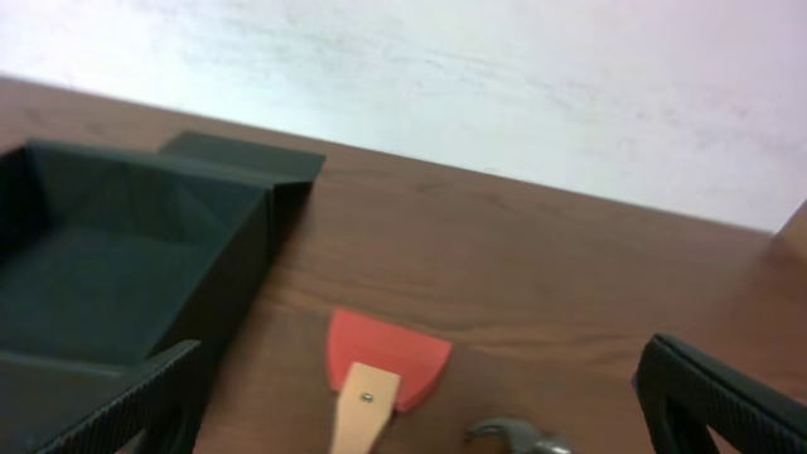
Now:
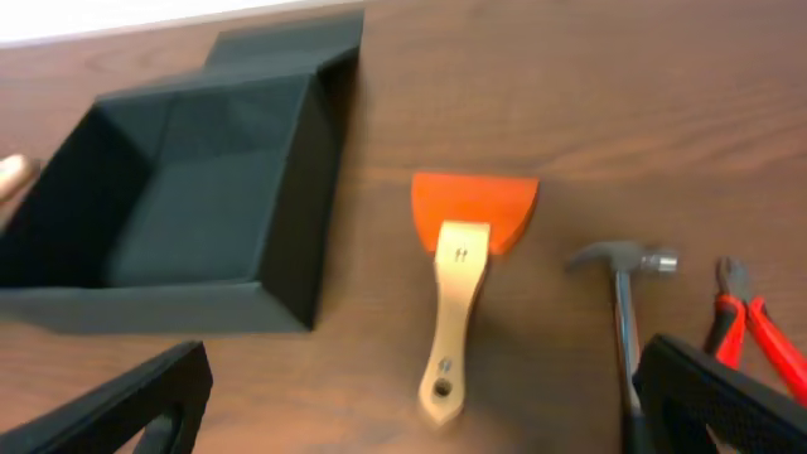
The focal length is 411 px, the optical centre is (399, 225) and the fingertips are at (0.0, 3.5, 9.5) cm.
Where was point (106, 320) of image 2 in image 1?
out of view
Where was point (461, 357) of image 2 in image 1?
out of view
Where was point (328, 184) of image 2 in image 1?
[247, 296]
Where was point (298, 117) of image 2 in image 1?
[244, 222]
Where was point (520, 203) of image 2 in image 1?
[432, 362]
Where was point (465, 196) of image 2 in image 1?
[381, 342]
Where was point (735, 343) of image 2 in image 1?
out of view
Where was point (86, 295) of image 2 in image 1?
out of view
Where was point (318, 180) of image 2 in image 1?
[239, 288]
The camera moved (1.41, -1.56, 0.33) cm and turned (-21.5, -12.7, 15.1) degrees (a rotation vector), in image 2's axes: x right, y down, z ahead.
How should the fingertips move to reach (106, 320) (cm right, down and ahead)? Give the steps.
Same point in image 1: out of view, so can't triangulate
Estimated depth ~ 26.7 cm
Right of the camera ~ -19.3 cm
Down from the camera ~ 6.3 cm
From the fingertips = (right, down, depth) - fingertips = (-19.3, 6.3, 26.7) - (0.0, 3.5, 9.5) = (-19.3, 2.8, 17.2) cm
Between the fingers? no
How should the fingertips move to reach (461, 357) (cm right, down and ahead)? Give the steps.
Same point in image 1: out of view, so can't triangulate
Estimated depth ~ 24.3 cm
Right of the camera = (x - centre x) * depth / focal length = (461 - 399) * 24.3 / 411 = 3.7 cm
Down from the camera = (y - centre y) * depth / focal length = (357 - 225) * 24.3 / 411 = 7.8 cm
From the fingertips = (right, down, depth) - fingertips = (3.7, 7.8, 24.3) - (0.0, 3.5, 9.5) = (3.7, 4.3, 14.8) cm
Between the fingers? no
